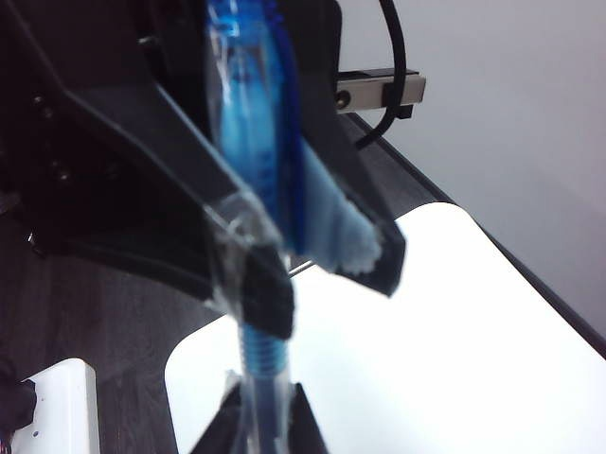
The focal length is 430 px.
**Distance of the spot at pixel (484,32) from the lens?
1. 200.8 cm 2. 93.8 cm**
2

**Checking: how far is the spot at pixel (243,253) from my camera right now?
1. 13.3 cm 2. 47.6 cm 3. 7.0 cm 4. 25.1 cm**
3

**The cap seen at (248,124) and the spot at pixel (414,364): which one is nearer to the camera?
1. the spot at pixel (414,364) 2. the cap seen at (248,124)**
2

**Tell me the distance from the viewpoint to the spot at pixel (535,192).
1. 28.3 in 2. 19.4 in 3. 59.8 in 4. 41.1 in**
4

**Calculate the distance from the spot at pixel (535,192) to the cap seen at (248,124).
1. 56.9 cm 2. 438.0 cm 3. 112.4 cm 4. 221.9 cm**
3

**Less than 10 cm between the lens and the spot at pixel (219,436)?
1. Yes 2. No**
1

